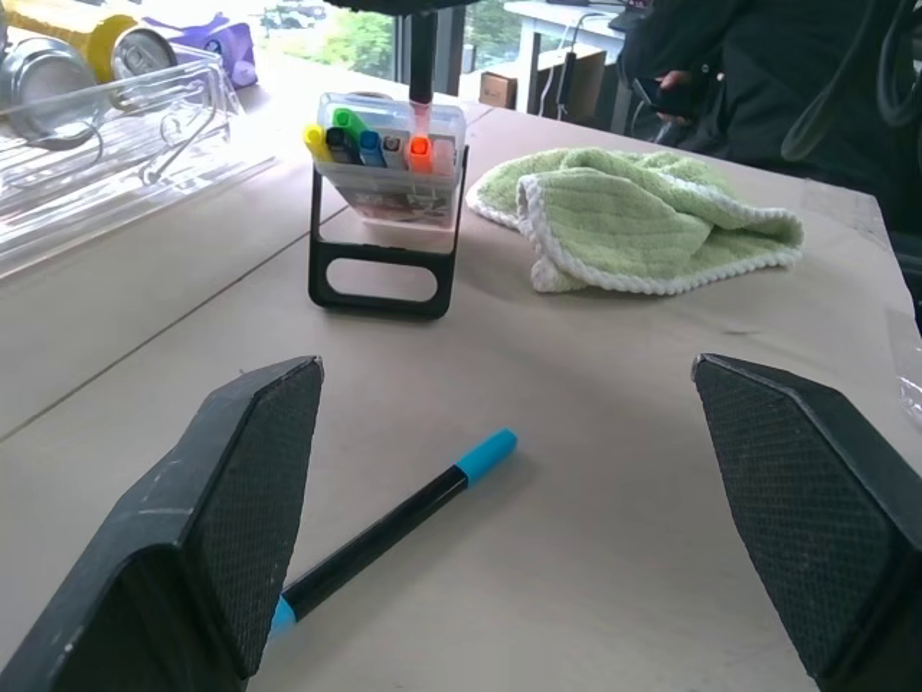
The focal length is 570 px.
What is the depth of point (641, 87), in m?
0.909
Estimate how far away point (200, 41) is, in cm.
49.1
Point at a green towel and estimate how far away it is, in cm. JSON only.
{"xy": [654, 224], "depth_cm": 35.2}
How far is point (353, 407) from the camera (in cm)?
25.6
